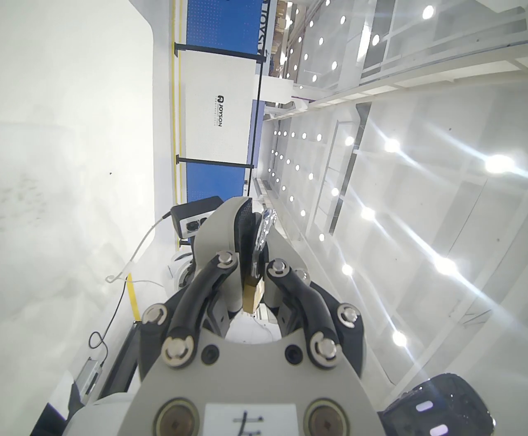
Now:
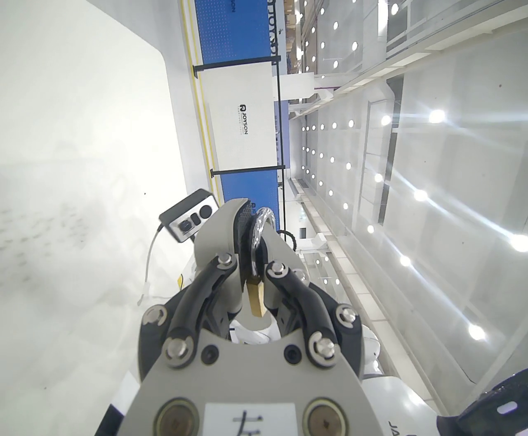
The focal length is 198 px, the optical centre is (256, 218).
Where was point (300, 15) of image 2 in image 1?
[290, 22]
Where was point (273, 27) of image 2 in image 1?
[263, 25]
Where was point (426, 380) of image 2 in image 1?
hidden
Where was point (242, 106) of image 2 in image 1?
[220, 97]
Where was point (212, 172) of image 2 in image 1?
[177, 158]
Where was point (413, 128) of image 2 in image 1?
[371, 152]
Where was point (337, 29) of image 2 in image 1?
[321, 45]
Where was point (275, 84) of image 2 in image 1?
[257, 82]
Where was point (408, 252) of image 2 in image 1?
[350, 262]
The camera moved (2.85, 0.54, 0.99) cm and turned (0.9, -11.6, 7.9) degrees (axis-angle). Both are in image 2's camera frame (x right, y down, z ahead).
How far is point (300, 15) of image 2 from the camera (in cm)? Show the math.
Match in image 1: (290, 22)
Lens distortion: too large to triangulate
Depth ≈ 514.3 cm
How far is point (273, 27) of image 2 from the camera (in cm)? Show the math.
Match in image 1: (263, 25)
Lens distortion: too large to triangulate
Depth ≈ 246.4 cm
